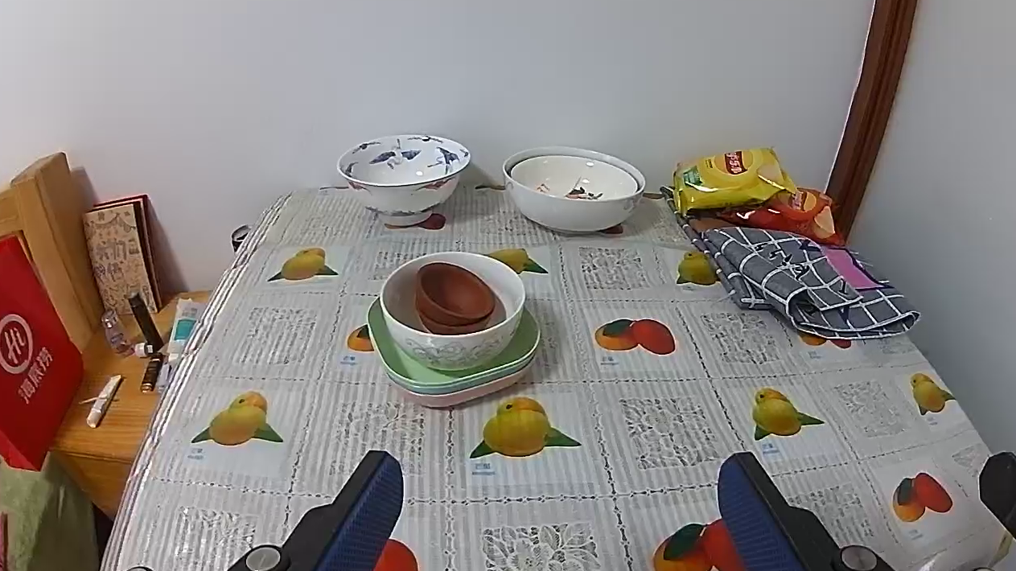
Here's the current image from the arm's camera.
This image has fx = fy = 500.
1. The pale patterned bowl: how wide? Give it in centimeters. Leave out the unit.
11.7
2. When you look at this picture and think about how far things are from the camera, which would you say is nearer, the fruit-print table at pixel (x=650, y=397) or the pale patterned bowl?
pale patterned bowl
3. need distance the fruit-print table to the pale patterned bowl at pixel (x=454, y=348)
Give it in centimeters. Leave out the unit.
18.3
